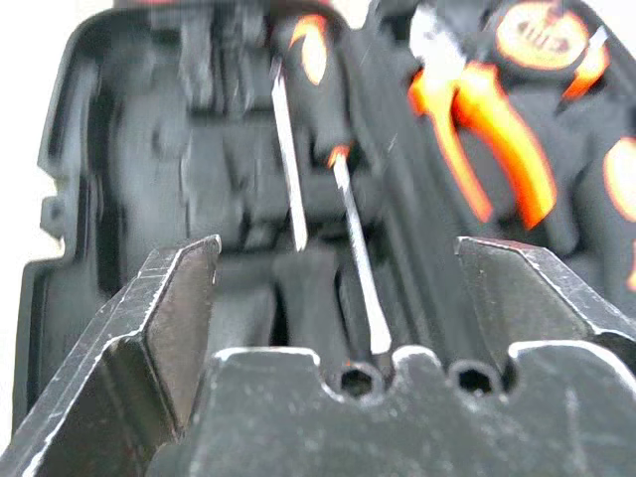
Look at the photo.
Q: I wonder if the surface at (192, 169) is further away from the camera than the surface at (329, 39).
A: nope
Q: Between the surface at (451, 155) and the surface at (600, 325), how far is it (meters)? Just the number.
A: 0.127
Q: How far away does the surface at (600, 325) sit from the point where this was shot (meters)? Just the number.
A: 0.059
Q: Say how far the surface at (329, 39) is from the surface at (119, 278). Answer in meters. Just the number.
A: 0.157
Q: Would the surface at (430, 261) be more than 0.1 m from the camera in this shot?
A: yep
Q: What's the range from the camera to the surface at (561, 143) (meters)? Just the number.
A: 0.185
Q: Depth estimate for the surface at (119, 278), please. Answer in meters. Just the number.
A: 0.156
